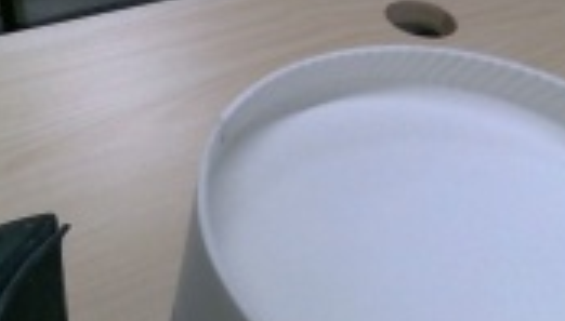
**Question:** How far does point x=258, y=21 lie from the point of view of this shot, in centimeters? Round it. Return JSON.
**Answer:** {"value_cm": 45}

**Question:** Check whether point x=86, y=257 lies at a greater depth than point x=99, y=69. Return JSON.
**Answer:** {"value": false}

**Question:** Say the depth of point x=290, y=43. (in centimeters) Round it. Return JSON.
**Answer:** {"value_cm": 44}

